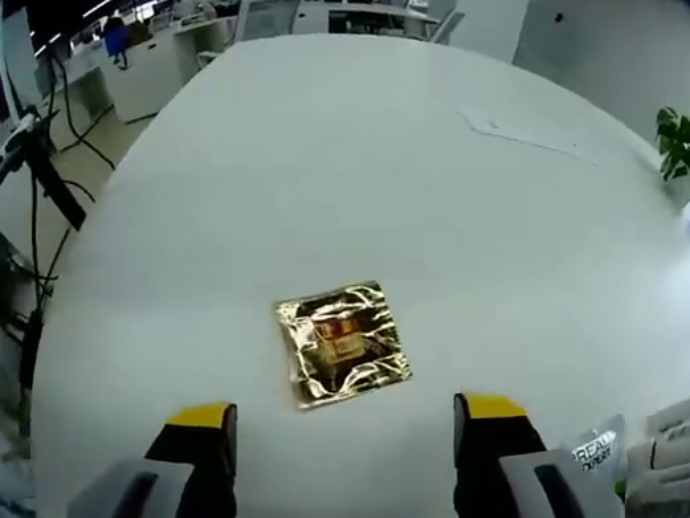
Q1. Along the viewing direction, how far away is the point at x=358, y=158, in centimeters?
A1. 24.5 cm

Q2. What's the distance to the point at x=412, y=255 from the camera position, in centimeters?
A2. 18.6 cm

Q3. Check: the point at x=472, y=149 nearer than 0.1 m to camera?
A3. nope

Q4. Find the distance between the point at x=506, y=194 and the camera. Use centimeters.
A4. 23.1 cm

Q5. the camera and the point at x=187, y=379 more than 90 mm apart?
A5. yep

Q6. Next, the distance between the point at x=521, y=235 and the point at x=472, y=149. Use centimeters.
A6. 12.1 cm

